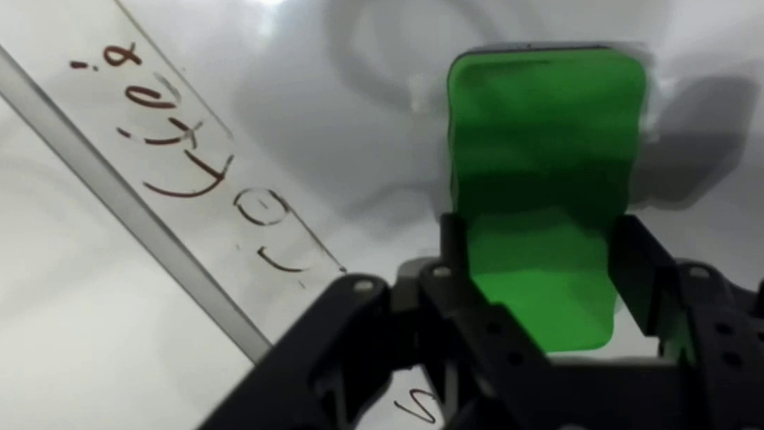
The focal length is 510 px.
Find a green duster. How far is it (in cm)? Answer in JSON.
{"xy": [547, 124], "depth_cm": 15.4}
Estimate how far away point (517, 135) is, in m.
0.155
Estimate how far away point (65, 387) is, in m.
0.242
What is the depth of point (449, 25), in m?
0.160
